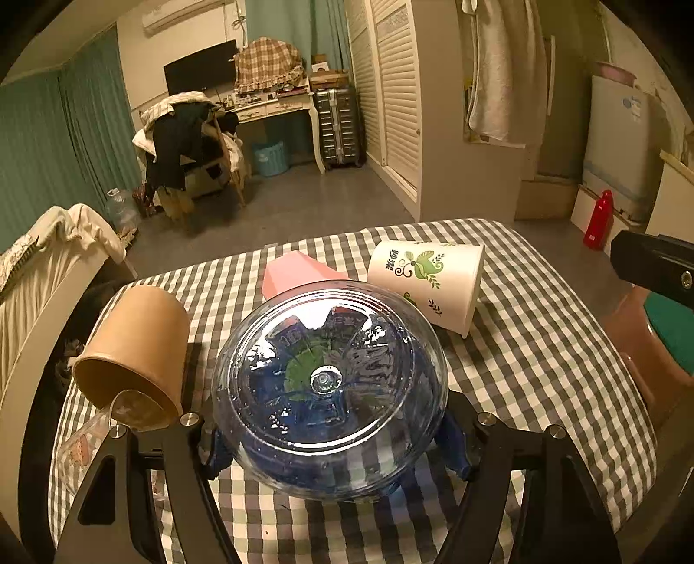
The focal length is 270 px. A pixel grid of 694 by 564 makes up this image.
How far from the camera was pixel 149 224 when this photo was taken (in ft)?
6.257

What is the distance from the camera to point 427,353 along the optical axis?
0.084 m

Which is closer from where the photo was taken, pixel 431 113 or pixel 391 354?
pixel 391 354

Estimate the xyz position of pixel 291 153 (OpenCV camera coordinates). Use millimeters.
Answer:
(-417, -1326, 2205)

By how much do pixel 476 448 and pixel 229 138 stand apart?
1.877 meters

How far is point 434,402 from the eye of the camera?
78mm

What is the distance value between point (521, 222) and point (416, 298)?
4.984ft

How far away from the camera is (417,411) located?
0.074 m

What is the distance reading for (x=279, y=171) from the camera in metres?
2.156

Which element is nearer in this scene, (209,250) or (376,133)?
(209,250)

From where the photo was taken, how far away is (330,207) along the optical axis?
1526mm

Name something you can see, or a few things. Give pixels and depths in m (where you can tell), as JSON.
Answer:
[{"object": "blue label", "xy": [307, 413], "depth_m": 0.075}, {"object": "brown paper cup", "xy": [135, 351], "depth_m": 0.123}, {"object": "pink faceted cup", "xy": [299, 275], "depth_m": 0.178}, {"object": "clear glass", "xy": [91, 438]}, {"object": "checked tablecloth", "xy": [542, 373], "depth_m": 0.154}]

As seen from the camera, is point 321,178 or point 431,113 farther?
point 321,178

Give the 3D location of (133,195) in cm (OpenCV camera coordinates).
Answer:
(-198.4, -98.4, 190.9)

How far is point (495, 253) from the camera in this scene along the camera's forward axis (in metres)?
0.260

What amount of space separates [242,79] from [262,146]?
69.0cm

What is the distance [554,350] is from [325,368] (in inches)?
7.99

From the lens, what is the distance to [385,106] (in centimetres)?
138.3
